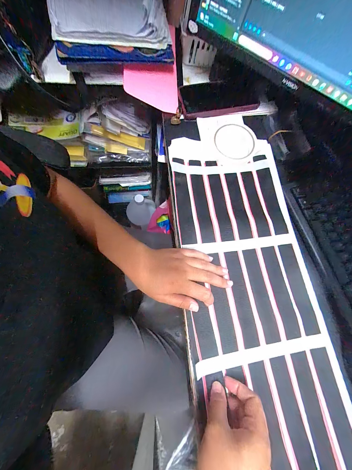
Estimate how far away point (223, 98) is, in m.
0.39
